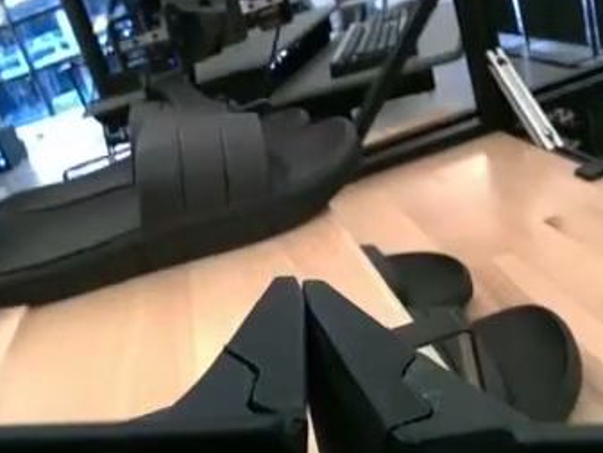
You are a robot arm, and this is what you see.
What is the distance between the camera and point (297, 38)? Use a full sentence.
Point (297, 38) lies at roughly 50.0 inches from the camera.
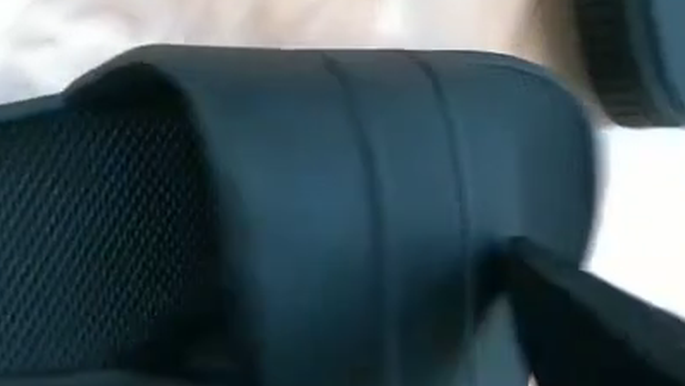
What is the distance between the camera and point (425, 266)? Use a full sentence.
Point (425, 266) lies at roughly 3.9 inches from the camera.
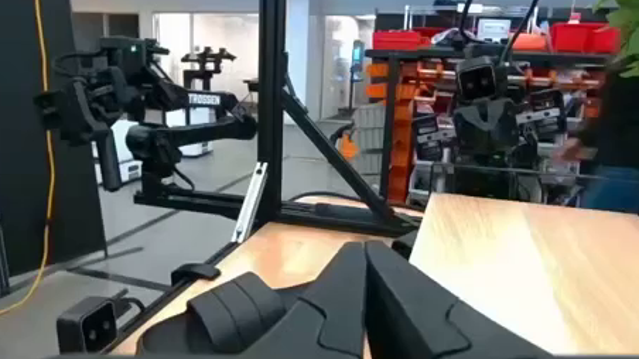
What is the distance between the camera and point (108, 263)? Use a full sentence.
Point (108, 263) lies at roughly 94.5 inches from the camera.
